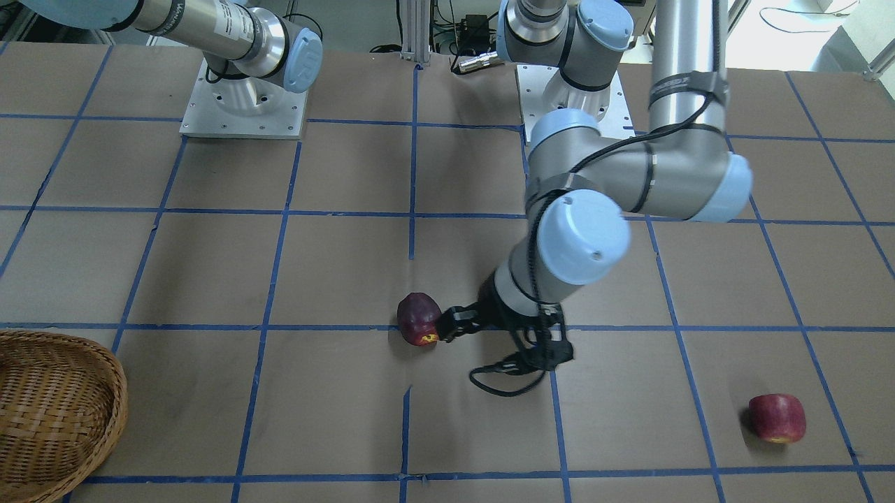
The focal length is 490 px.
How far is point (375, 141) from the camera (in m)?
1.057
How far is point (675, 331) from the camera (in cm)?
87.0
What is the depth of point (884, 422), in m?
0.808
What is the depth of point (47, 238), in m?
0.907
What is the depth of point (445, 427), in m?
0.773
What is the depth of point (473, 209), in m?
0.984
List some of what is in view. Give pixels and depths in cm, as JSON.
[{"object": "aluminium frame post", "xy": [415, 13], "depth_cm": 108.6}, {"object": "black power adapter", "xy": [474, 33], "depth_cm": 223.2}]
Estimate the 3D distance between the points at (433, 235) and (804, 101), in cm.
99.3
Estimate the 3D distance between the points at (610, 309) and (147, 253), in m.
0.858
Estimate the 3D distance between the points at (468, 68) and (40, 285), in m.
0.963
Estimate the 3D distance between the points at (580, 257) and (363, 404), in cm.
50.4
